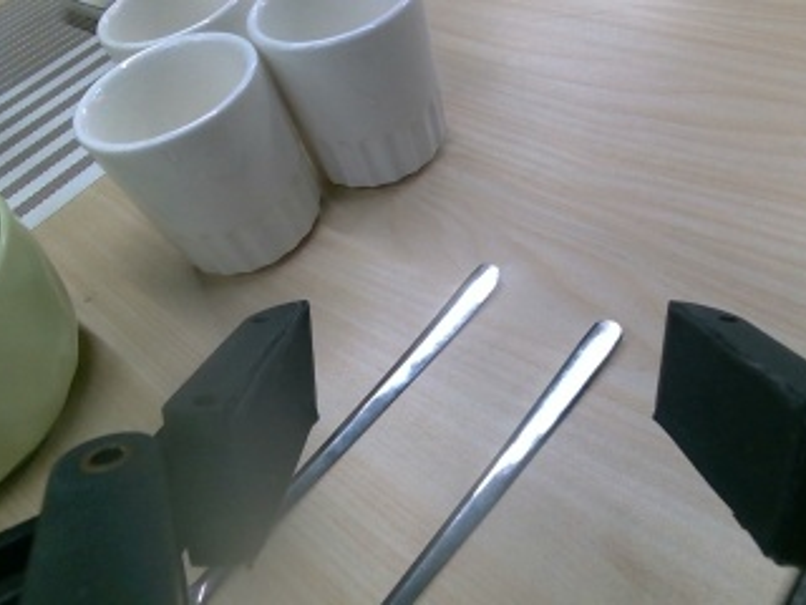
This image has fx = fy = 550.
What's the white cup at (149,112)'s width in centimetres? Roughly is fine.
~6 centimetres
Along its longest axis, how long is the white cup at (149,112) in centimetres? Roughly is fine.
~9 centimetres
